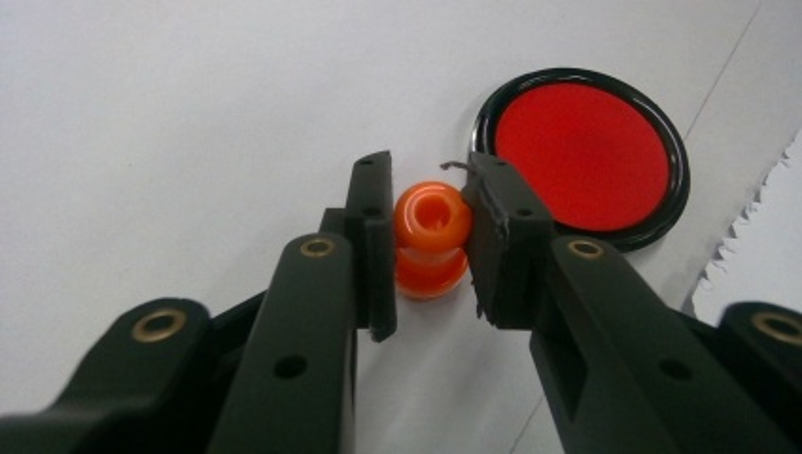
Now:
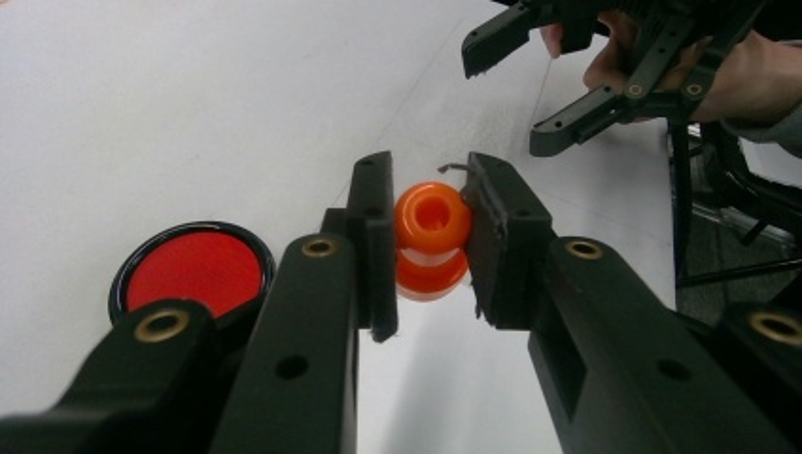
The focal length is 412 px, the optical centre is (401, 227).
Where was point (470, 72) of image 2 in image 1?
moved
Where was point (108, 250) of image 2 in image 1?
[440, 94]
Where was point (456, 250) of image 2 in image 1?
on the gripper
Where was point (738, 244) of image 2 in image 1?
out of view
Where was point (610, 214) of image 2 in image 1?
out of view
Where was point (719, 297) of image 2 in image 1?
out of view
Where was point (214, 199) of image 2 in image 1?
[557, 45]
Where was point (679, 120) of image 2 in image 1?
moved
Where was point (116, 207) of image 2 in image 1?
[437, 39]
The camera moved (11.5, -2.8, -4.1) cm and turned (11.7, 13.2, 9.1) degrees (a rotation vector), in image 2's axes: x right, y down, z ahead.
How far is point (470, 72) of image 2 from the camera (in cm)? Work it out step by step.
Same point in image 1: it moved, so can't triangulate
Depth by eye: about 22.2 cm
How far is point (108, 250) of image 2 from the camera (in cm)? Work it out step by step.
Same point in image 1: (440, 94)
Lens distortion: small
Without the rotation = (440, 94) rotated by (-11.7, -13.2, -9.1) degrees = (331, 185)
Disparity in x = 331 - 108 = 223 px
Pixels from centre = 331 - 401 = -70 px
Depth = (focal length * move right - pixels from centre * move ahead) / disparity = (412 * 11.5 - (-70) * (-4.1)) / 223 = (4738 - 287) / 223 = 4451 / 223 = 20.0 cm
